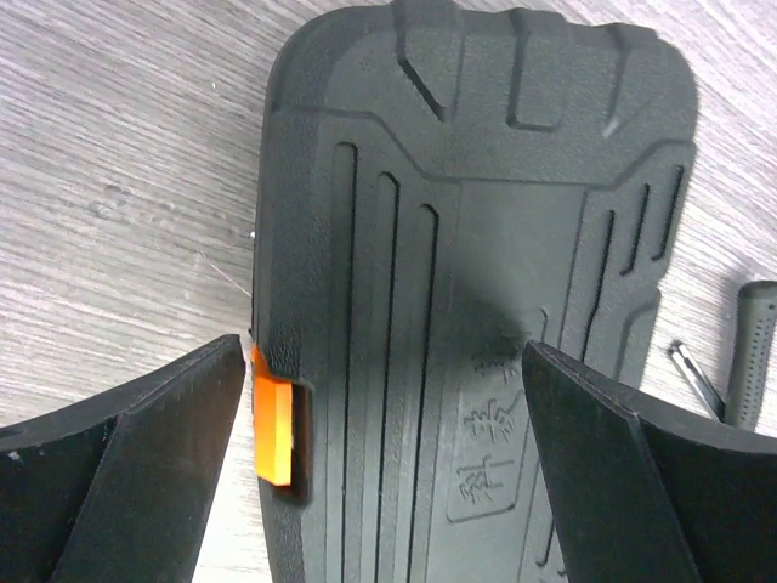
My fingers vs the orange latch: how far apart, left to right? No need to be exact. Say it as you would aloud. left by three centimetres
